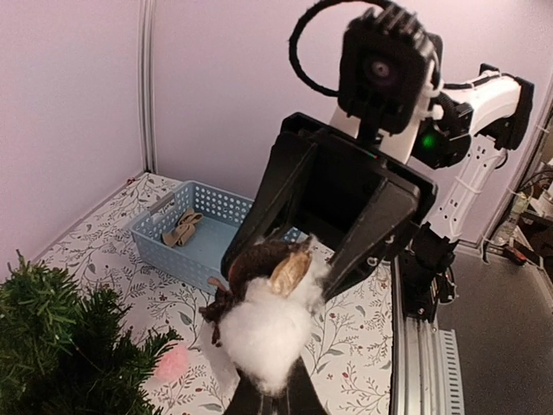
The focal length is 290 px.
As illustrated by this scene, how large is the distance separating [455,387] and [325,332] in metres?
0.258

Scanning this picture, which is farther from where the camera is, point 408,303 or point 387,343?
point 408,303

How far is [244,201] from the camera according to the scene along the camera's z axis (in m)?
0.625

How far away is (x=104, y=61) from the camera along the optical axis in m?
0.560

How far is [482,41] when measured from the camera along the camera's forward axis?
0.470 meters

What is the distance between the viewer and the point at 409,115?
0.117m

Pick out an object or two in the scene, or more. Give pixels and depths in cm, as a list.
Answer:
- brown bow [181,226]: 60.4 cm
- cotton boll ornament [263,323]: 7.2 cm

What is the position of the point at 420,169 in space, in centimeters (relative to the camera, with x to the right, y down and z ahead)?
(35.9, -8.5, 65.9)

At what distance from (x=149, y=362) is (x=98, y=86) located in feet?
2.062

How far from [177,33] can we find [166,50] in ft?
0.190

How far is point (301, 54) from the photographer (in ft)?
1.972

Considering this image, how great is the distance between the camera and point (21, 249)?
0.450 meters

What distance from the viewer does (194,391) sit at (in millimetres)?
345

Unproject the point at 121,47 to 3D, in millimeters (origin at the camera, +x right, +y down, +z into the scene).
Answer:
(-378, -388, 594)

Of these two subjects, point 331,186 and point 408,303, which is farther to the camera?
point 408,303

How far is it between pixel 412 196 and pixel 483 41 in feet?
2.047

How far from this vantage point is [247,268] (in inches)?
4.17

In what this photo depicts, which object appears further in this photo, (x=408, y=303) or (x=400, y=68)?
(x=408, y=303)
